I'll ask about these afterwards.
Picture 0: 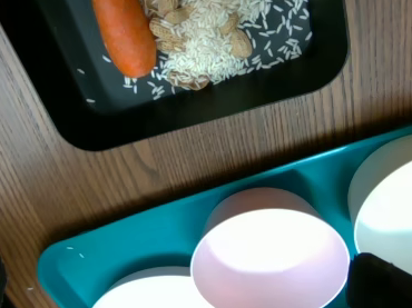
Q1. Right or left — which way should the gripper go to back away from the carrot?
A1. right

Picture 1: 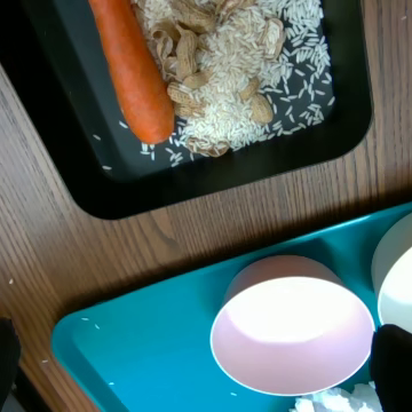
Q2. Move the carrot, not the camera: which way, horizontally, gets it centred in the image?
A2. right

